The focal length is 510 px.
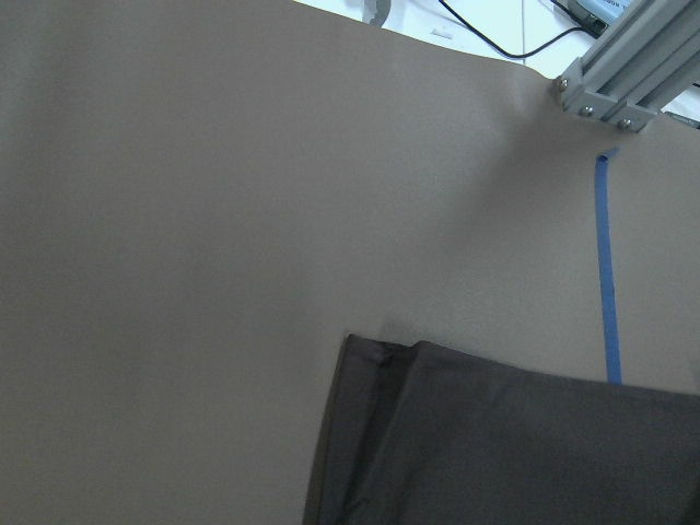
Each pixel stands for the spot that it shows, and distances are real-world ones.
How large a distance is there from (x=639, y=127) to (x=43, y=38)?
0.400 m

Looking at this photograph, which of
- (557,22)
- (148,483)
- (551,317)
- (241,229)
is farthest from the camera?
(557,22)

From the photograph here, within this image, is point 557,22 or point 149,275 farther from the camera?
point 557,22

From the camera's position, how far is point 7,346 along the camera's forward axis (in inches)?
9.05

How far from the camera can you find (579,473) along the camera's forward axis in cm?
27.5

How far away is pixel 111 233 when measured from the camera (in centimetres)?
26.0

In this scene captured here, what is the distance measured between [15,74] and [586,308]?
0.358 m

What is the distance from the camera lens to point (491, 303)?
0.301 m

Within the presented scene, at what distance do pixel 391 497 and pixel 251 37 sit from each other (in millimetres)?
284

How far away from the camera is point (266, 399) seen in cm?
24.9

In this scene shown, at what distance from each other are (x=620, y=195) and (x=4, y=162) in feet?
1.250

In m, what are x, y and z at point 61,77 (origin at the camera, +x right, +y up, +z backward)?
(-0.162, 0.106, -0.284)

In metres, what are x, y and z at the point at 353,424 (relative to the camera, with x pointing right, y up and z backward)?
(0.002, -0.080, -0.254)

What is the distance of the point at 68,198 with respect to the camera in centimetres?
26.1

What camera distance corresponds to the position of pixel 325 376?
0.857 ft

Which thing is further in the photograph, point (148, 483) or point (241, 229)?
point (241, 229)

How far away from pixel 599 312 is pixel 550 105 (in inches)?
6.14

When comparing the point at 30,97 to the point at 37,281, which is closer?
the point at 37,281

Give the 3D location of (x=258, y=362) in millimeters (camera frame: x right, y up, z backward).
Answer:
(-46, -49, -255)

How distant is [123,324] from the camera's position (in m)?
0.246

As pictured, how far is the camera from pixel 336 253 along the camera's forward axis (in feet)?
0.944

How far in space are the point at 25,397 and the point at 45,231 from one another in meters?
0.081

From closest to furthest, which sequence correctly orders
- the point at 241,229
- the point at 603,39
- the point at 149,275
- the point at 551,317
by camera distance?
the point at 149,275 < the point at 241,229 < the point at 551,317 < the point at 603,39
